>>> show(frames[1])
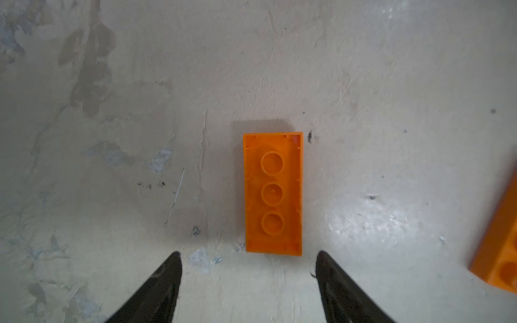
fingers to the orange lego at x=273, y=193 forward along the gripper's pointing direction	2 centimetres
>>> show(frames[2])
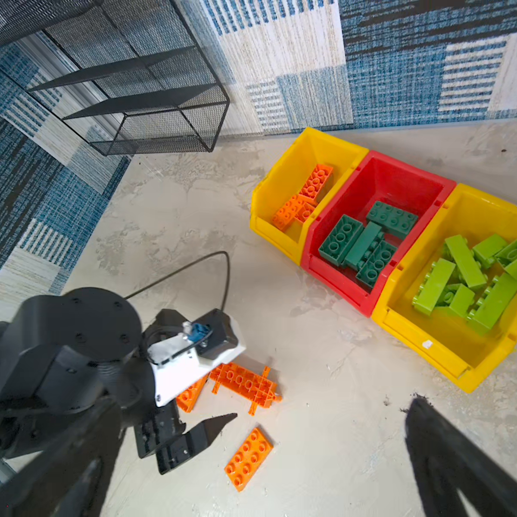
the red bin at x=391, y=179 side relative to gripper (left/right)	right
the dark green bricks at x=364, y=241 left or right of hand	right
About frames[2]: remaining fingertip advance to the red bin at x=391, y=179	35 centimetres
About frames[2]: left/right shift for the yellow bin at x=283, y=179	4 centimetres right
